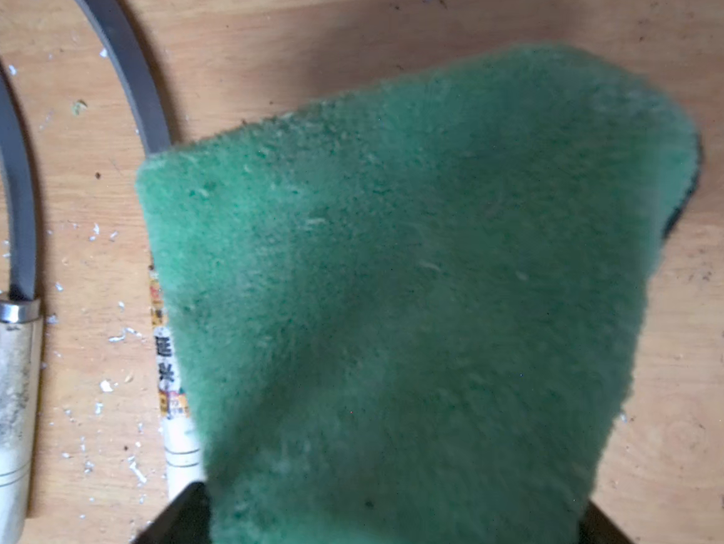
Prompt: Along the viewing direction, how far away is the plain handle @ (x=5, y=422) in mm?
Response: 210

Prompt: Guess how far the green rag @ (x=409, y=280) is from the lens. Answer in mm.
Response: 95

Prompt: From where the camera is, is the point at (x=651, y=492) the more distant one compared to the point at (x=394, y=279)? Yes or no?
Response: Yes

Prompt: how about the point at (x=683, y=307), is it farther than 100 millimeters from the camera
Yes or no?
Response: Yes

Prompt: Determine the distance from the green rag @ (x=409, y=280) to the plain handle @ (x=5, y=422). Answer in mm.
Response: 229

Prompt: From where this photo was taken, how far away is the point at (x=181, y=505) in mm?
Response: 83

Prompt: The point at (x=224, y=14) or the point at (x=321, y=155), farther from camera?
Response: point at (x=224, y=14)

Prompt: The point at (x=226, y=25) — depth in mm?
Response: 168

